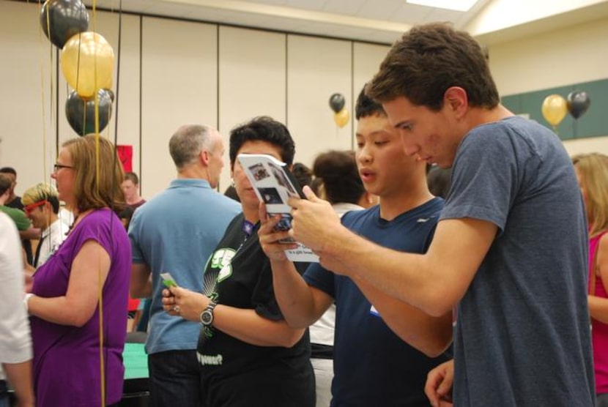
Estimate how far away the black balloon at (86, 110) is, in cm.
321.7
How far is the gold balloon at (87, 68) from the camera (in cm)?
280.3
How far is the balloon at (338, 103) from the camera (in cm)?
1024.2
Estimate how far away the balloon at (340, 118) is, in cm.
1041.4
